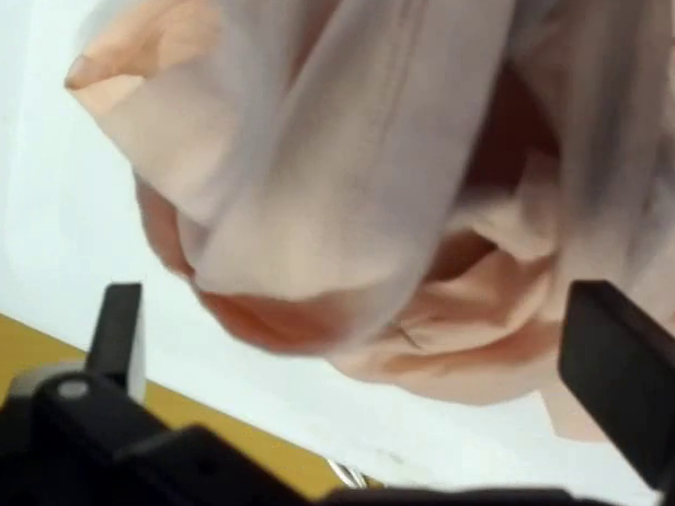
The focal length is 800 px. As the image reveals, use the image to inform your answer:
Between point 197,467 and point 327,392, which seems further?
point 327,392

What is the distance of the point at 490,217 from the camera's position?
19.9 cm

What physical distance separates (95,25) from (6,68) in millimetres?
46

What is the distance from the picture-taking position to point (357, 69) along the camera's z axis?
0.547 ft

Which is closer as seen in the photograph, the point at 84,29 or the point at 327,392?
the point at 84,29

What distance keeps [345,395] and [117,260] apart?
109 mm

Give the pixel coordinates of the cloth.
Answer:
(369, 163)

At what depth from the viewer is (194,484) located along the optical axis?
0.087 meters

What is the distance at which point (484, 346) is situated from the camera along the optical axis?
0.727 ft

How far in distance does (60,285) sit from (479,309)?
0.200 metres

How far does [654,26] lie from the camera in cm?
19.0

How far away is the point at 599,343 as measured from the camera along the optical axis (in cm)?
15.8

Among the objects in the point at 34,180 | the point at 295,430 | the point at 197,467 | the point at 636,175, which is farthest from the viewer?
the point at 295,430

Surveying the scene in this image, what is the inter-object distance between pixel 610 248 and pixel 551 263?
14 mm

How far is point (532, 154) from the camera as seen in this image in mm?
199

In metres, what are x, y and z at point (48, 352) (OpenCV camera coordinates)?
(-0.222, 0.077, 0.596)

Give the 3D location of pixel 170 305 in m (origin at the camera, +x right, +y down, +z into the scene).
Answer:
(-0.069, 0.022, 0.328)

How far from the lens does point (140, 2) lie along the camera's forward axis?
253 millimetres
